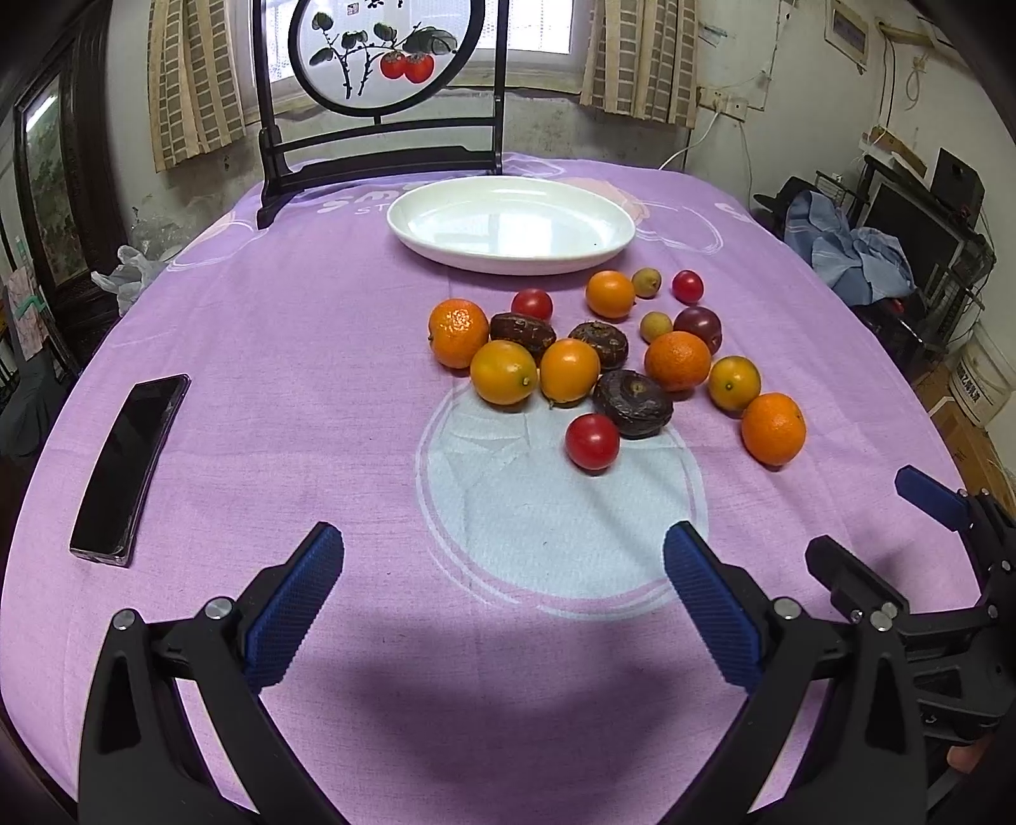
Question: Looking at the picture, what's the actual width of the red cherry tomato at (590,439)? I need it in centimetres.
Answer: Somewhere near 2.8 centimetres.

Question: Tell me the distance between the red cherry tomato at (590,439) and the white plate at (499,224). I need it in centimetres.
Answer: Roughly 30.1 centimetres.

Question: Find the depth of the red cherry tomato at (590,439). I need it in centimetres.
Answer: It's about 19.4 centimetres away.

